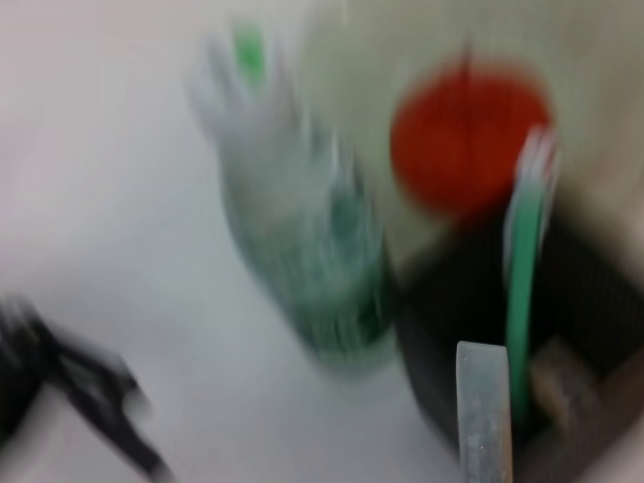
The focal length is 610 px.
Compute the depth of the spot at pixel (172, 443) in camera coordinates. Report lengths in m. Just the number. 0.323
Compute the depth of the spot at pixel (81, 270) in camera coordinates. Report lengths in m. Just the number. 0.402
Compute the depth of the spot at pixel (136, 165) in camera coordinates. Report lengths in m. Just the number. 0.425
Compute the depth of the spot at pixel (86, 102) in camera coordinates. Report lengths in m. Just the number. 0.468
